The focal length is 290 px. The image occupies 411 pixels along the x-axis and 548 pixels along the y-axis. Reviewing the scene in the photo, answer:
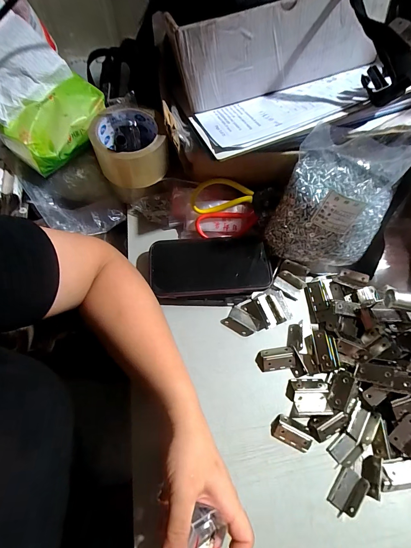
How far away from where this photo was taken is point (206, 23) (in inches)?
11.47

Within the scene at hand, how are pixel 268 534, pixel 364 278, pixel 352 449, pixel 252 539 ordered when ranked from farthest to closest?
1. pixel 364 278
2. pixel 352 449
3. pixel 268 534
4. pixel 252 539

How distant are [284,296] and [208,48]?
1.009 feet

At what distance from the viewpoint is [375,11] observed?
32.3 centimetres

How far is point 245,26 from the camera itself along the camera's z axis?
11.75 inches

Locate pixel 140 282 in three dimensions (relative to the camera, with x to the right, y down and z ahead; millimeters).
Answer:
(-76, 10, 337)

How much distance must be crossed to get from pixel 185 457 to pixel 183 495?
0.027 m

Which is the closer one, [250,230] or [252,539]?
[252,539]

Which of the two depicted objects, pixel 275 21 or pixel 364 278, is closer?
pixel 275 21

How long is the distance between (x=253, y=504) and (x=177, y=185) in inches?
15.85

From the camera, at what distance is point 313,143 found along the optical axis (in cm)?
33.3

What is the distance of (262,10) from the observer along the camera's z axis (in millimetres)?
295

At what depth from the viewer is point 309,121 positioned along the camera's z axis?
0.320 m

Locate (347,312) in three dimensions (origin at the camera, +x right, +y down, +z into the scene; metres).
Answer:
(0.182, 0.050, 0.367)

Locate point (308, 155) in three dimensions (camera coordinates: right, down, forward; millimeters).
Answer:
(124, -143, 345)

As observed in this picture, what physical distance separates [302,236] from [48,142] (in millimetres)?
349

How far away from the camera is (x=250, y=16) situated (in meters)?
0.293

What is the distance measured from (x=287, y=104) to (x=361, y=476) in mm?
439

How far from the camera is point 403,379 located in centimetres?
32.8

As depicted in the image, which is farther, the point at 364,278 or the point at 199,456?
the point at 364,278

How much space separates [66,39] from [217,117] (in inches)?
12.13

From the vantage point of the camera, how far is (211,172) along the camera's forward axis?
394 millimetres

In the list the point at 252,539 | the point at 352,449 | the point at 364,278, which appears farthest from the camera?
the point at 364,278
